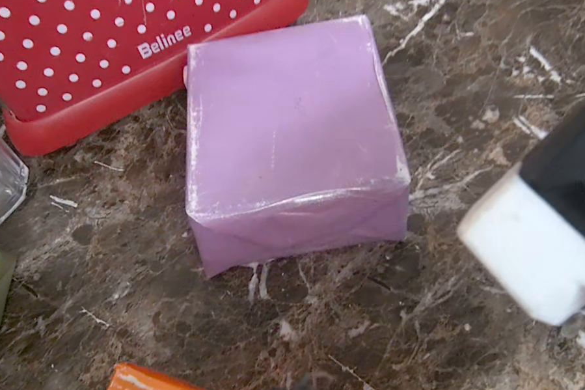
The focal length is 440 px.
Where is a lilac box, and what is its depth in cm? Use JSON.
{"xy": [300, 175], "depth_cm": 25.1}
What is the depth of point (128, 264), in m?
0.317
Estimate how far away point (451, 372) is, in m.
0.266
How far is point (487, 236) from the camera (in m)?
0.104
